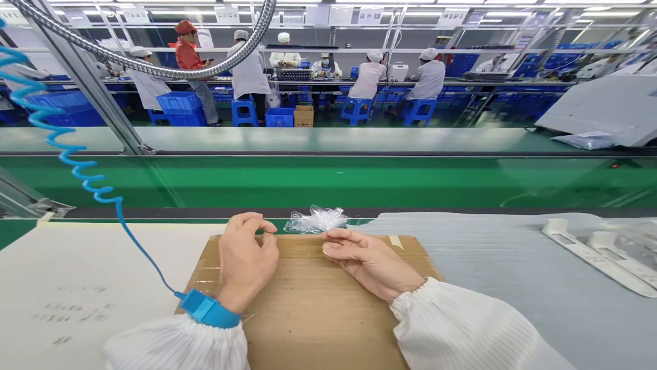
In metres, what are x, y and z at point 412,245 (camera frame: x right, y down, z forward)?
(0.137, 0.137, 0.363)

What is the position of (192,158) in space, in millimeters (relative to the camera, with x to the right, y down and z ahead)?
(-546, -141, 703)

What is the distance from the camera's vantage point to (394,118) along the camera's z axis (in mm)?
4534

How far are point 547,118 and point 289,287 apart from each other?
1522mm

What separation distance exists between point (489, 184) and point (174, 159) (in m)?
1.556

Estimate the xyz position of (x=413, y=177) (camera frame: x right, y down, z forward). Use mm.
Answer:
(470, -57, 1251)

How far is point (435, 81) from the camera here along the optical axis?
339.7cm

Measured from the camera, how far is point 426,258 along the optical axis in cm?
34.2

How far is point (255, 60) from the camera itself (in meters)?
2.476

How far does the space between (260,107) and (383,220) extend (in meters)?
3.531

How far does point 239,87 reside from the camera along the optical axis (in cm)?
271.6

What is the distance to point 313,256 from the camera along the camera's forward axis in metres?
0.306

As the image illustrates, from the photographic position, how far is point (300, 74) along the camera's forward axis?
3385 mm

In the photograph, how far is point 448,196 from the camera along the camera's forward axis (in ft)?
4.543

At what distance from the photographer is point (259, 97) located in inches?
121.59
